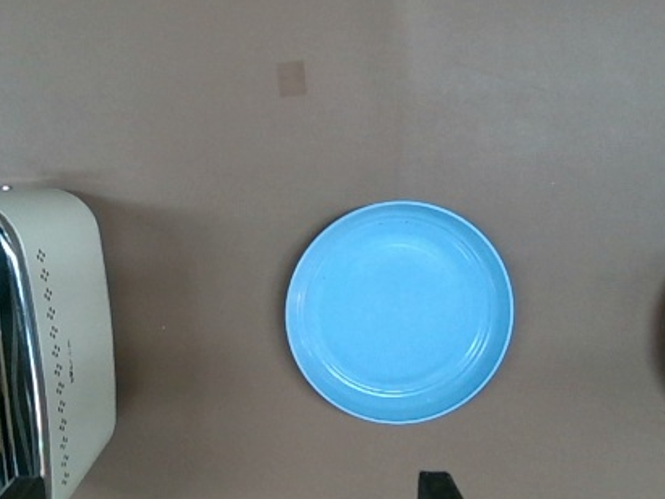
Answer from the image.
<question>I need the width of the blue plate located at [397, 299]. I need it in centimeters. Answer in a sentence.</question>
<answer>The physical width of the blue plate located at [397, 299] comes out to 19.8 cm.</answer>
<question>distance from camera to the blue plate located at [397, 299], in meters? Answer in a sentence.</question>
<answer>The range from the camera to the blue plate located at [397, 299] is 0.560 m.</answer>
